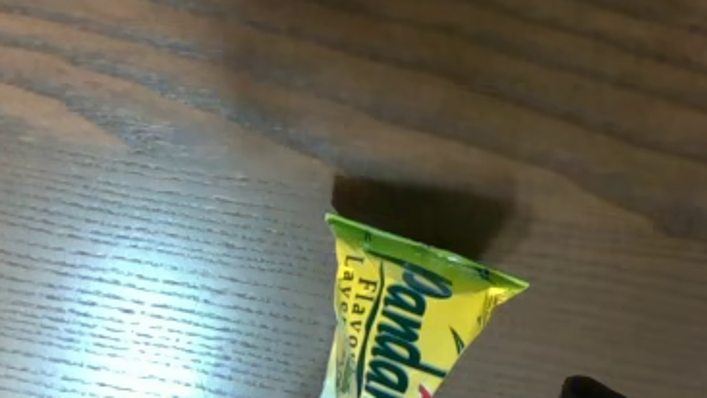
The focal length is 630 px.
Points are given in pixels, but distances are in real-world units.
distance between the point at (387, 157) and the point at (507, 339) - 7.0 cm
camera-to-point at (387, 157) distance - 19.2 cm
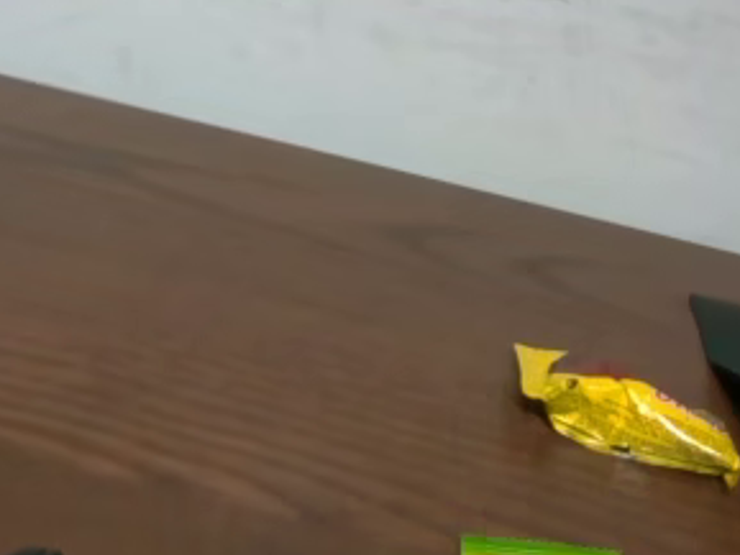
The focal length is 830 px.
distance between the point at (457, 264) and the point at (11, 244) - 24.9 cm
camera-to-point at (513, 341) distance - 45.3 cm
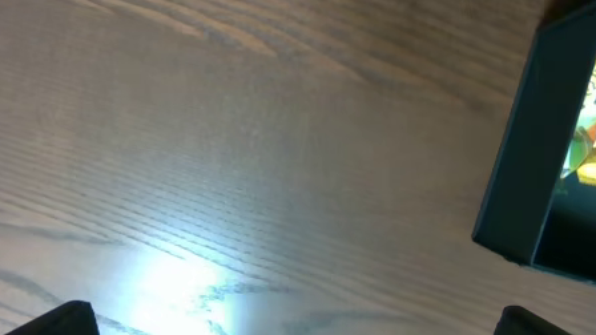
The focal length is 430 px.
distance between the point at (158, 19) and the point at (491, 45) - 27.2 cm
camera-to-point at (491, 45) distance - 35.5 cm
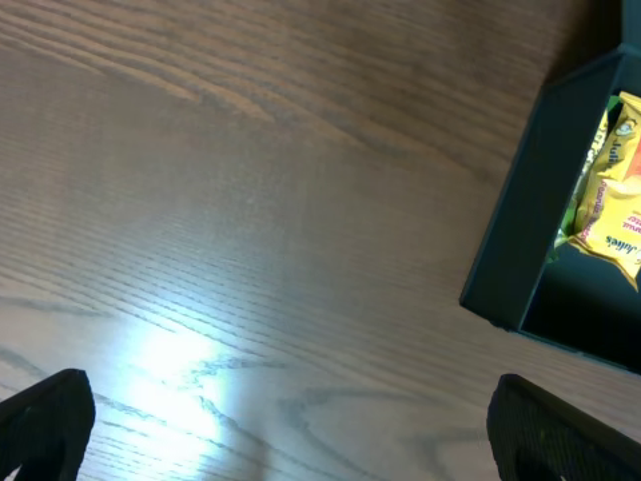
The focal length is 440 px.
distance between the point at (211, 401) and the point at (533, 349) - 26.3 cm
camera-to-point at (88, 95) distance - 32.3 cm
